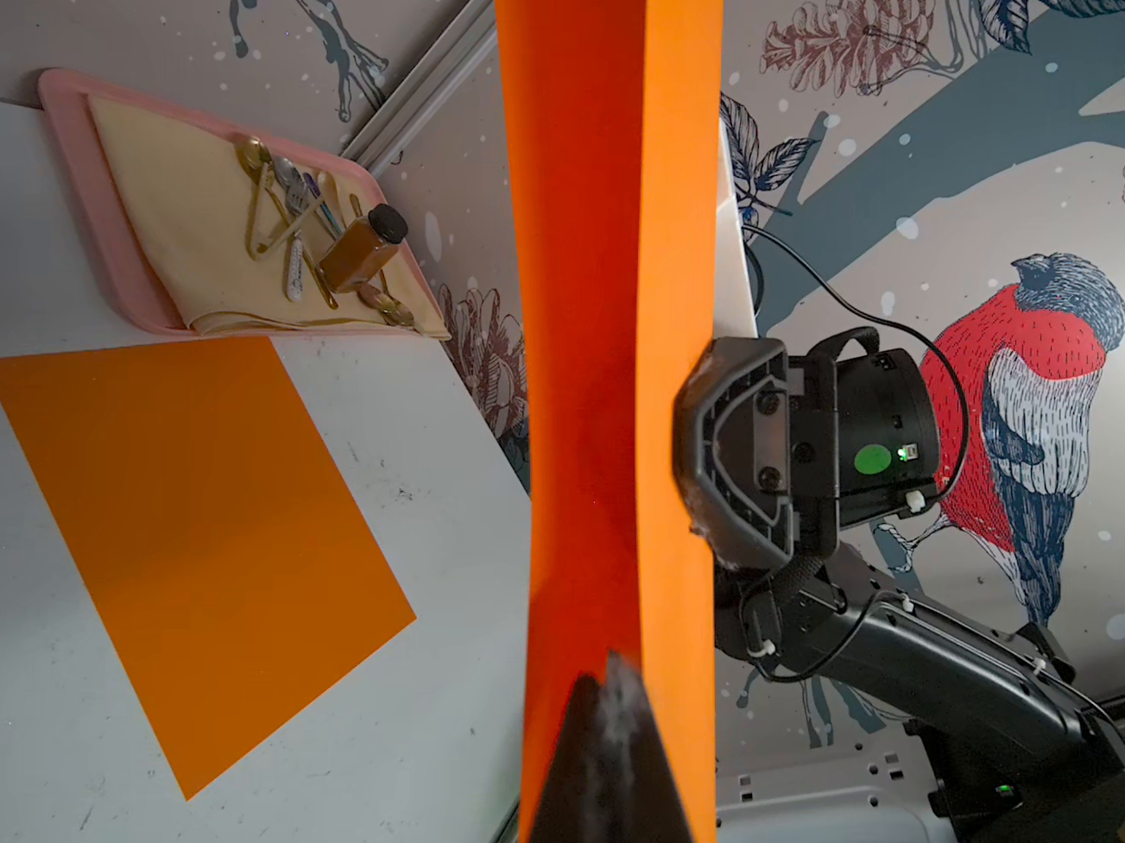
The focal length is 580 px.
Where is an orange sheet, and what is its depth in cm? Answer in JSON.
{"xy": [244, 591], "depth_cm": 43.3}
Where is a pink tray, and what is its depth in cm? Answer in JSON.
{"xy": [135, 289], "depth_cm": 48.1}
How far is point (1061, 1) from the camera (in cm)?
54.5
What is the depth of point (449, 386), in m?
0.76
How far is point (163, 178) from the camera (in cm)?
55.5
